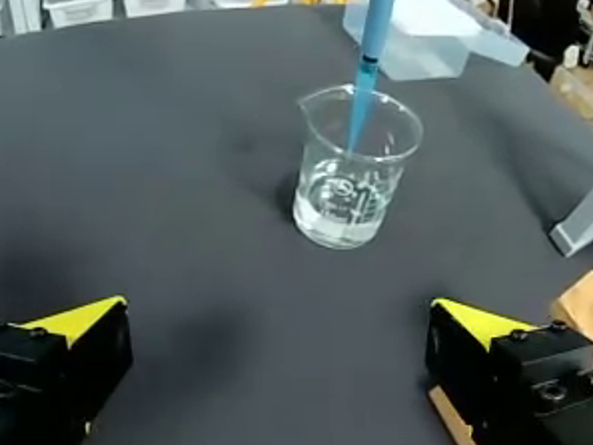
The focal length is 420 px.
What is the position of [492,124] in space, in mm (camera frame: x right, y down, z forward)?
(194, -91, 377)

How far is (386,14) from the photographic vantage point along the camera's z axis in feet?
0.532

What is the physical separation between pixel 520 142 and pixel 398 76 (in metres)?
0.141

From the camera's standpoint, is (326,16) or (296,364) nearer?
(296,364)

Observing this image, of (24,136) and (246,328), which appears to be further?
(24,136)

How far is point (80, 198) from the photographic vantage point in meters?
0.258

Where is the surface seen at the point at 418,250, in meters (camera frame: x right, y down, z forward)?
(0.080, 0.020, 0.272)

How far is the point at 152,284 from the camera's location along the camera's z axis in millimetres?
231

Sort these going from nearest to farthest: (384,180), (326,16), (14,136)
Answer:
(384,180)
(14,136)
(326,16)

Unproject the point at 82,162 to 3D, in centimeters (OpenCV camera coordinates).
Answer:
(-15.6, -4.0, 27.8)

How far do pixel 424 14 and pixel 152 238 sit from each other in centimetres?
33.3

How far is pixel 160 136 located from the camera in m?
0.306

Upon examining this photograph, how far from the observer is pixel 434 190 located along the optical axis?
309 mm

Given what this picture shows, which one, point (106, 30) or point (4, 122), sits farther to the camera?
point (106, 30)

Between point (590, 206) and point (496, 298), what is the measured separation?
106mm

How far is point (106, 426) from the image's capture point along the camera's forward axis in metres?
0.176

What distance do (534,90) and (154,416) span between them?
0.506 meters

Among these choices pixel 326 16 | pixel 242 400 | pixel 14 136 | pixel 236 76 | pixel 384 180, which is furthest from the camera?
pixel 326 16

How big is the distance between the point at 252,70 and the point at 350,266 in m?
0.221

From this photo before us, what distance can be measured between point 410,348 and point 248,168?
0.165m

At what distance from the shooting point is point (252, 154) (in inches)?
12.12

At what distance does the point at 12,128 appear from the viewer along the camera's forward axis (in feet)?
0.943

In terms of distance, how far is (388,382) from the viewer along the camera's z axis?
0.701 feet
